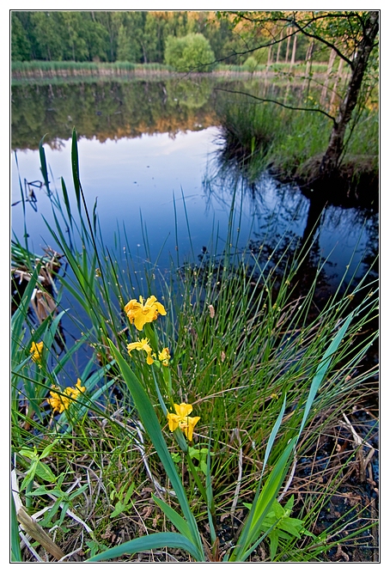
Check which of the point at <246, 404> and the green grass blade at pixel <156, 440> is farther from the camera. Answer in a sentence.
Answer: Depth comparison of the point at <246, 404> and the green grass blade at pixel <156, 440>: the farther is the point at <246, 404>.
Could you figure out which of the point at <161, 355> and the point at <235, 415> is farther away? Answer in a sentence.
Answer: For the point at <161, 355> versus the point at <235, 415>, the deeper object is the point at <235, 415>.
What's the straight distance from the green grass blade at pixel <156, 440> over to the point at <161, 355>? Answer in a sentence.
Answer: Measured point to point, the green grass blade at pixel <156, 440> and the point at <161, 355> are 22.9 centimeters apart.
